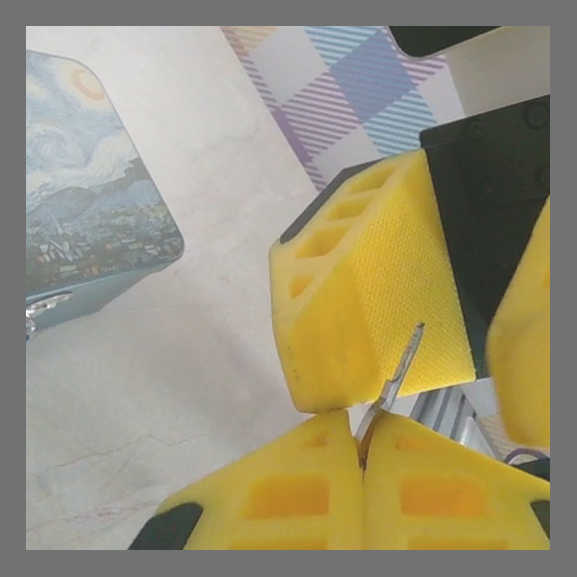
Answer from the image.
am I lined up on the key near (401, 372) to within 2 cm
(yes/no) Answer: Yes.
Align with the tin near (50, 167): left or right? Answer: left
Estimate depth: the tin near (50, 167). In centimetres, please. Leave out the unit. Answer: 24
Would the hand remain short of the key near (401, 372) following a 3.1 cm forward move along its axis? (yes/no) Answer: No.
